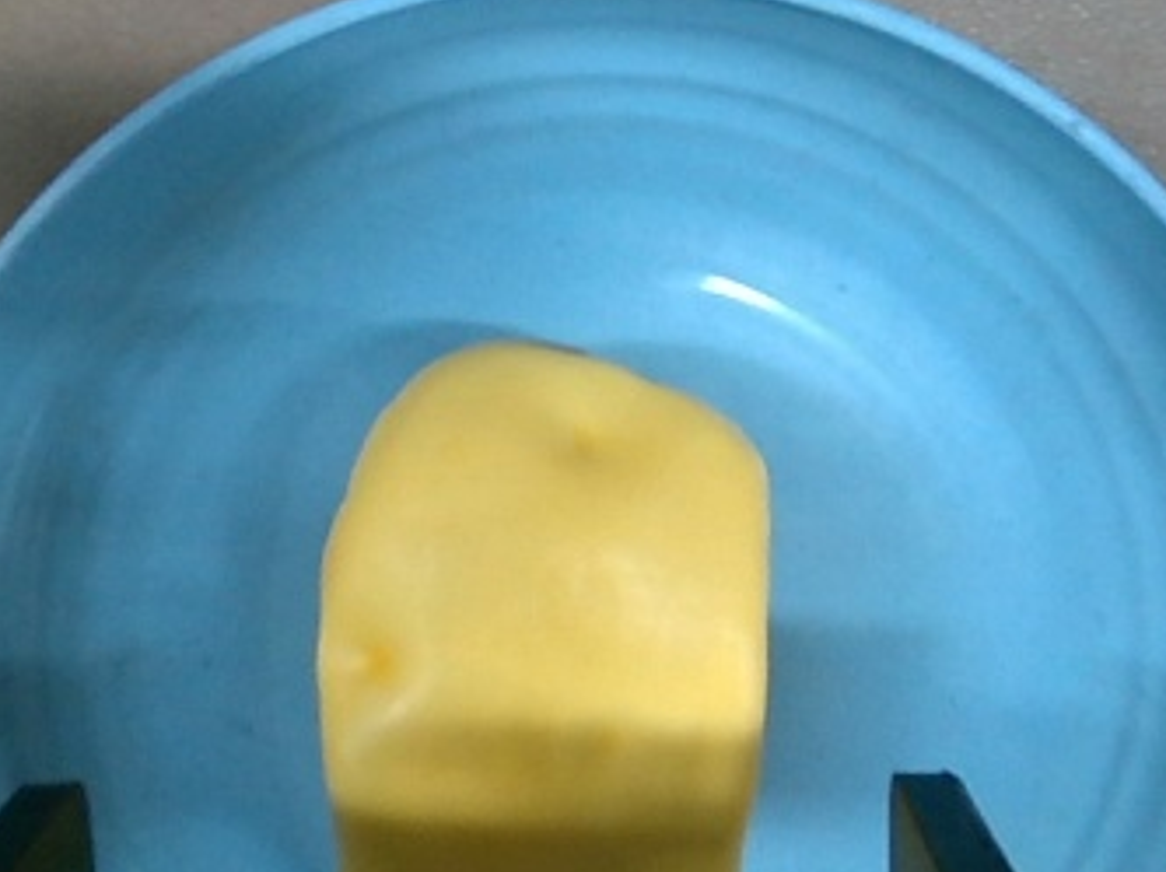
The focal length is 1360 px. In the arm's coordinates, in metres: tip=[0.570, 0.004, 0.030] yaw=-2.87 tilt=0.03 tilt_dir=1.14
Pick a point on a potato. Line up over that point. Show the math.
Potato: pixel (547, 667)
Spot straight below the gripper: (492, 810)
Offset right in the picture: about 0.008 m
Offset up in the picture: about 0.025 m
Picture right, in the arm's axes = (cos(yaw), sin(yaw)) = (cos(-2.87), sin(-2.87)) = (-0.963, -0.268)
Picture up, in the arm's axes = (-sin(yaw), cos(yaw)) = (0.268, -0.963)
Move = offset right * picture right + offset up * picture up = 0.008 * (-0.963, -0.268) + 0.025 * (0.268, -0.963) = (-0.001, -0.026) m
Target = tip + move = (0.570, 0.004) + (-0.001, -0.026) = (0.569, -0.022) m
Distance to move = sqrt((-0.001)^2 + (-0.026)^2) = 0.026 m
Already lined up (within 0.02 m)? 0.026 >= 0.02, so no
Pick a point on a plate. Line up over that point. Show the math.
Plate: pixel (1031, 383)
Spot straight below the gripper: (492, 810)
Offset right in the picture: about 0.071 m
Offset up in the picture: about 0.047 m
Picture right, in the arm's axes = (cos(yaw), sin(yaw)) = (cos(-2.87), sin(-2.87)) = (-0.963, -0.268)
Picture up, in the arm's axes = (-sin(yaw), cos(yaw)) = (0.268, -0.963)
Move = offset right * picture right + offset up * picture up = 0.071 * (-0.963, -0.268) + 0.047 * (0.268, -0.963) = (-0.056, -0.064) m
Target = tip + move = (0.570, 0.004) + (-0.056, -0.064) = (0.514, -0.060) m
Distance to move = sqrt((-0.056)^2 + (-0.064)^2) = 0.085 m
Already lined up (within 0.02 m)? 0.085 >= 0.02, so no
